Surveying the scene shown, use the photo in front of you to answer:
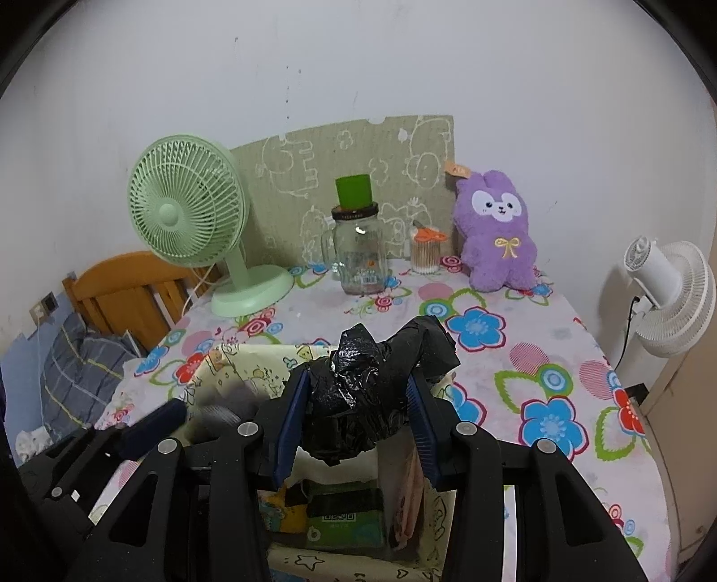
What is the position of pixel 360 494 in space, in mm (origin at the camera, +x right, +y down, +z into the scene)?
(3, 130, 160)

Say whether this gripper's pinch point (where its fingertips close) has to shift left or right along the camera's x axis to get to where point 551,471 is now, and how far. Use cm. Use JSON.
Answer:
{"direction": "right", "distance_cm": 5.3}

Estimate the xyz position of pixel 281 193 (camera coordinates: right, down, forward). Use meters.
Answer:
(-0.151, -0.228, 0.508)

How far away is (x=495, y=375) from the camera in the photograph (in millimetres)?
269

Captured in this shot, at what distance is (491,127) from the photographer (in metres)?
0.383

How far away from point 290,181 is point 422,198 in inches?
10.16

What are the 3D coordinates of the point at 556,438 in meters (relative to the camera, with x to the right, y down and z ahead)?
(0.187, 0.124, 0.187)

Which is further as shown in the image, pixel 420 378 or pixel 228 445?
pixel 420 378

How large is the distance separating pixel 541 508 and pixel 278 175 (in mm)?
578

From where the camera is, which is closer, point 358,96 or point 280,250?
point 358,96

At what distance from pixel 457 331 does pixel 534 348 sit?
0.105 m

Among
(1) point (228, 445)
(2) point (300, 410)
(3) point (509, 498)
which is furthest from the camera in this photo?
(3) point (509, 498)

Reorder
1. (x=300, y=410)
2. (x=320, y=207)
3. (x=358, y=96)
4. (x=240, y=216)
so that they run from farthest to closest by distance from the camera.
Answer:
1. (x=320, y=207)
2. (x=358, y=96)
3. (x=240, y=216)
4. (x=300, y=410)

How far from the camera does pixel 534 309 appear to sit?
349mm

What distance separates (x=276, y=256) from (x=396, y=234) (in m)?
0.266

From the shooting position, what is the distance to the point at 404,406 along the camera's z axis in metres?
0.112

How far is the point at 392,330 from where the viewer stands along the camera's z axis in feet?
1.197

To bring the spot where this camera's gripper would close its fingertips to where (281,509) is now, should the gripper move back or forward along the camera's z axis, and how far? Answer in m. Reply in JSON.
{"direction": "forward", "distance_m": 0.023}

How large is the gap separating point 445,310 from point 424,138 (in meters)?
0.310

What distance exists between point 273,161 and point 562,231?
0.625 meters

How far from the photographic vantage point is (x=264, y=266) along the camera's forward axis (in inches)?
21.83

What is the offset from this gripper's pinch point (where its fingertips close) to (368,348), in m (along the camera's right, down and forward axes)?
(0.004, -0.020, -0.019)

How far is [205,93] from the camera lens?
38.0cm

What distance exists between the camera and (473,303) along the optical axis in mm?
384

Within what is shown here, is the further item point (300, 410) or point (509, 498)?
point (509, 498)

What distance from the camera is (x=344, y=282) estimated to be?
1.457 feet

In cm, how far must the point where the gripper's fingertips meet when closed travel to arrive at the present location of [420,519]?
10.5
